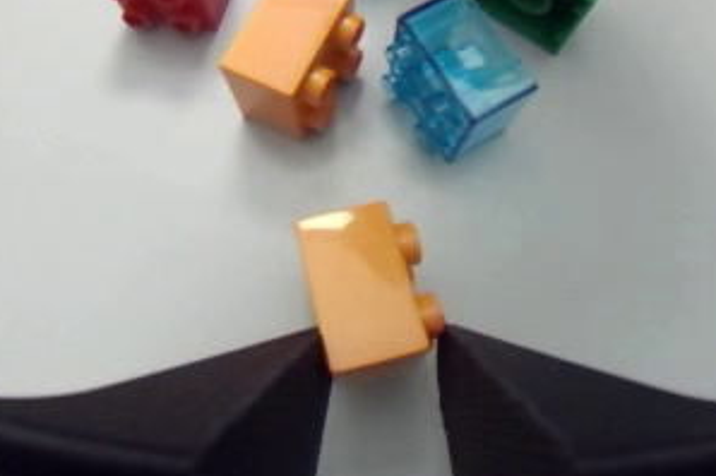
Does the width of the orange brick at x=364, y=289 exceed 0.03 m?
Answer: no
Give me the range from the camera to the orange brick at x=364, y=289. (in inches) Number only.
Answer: 3.9
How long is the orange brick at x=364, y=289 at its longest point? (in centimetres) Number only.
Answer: 2.9
